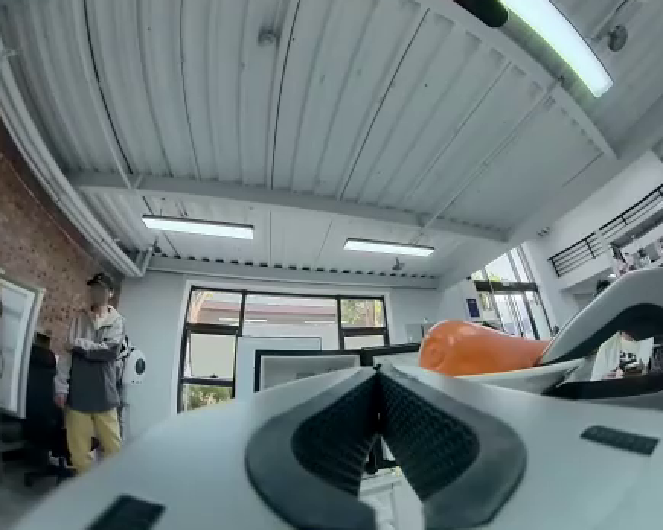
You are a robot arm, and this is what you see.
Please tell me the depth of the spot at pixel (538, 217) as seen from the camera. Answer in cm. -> 238.6 cm
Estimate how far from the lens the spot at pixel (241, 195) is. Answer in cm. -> 220.1 cm
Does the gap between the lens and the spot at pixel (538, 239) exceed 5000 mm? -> yes
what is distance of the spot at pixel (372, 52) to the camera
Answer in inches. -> 46.1 in
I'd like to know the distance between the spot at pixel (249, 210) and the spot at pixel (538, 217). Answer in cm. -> 384.1 cm
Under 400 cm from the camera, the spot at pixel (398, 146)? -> yes
